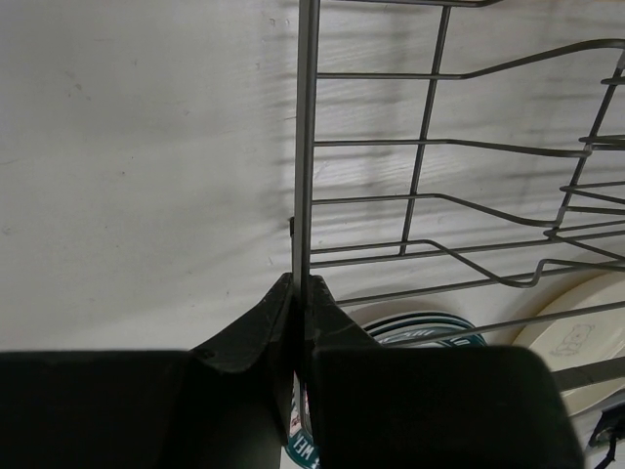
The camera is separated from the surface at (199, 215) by 8.1 inches.
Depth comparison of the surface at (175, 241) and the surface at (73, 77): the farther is the surface at (175, 241).
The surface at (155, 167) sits 7.3 inches from the camera.
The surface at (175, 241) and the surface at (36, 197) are 2.6 inches apart.
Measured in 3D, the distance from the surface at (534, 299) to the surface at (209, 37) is 12.6 inches.
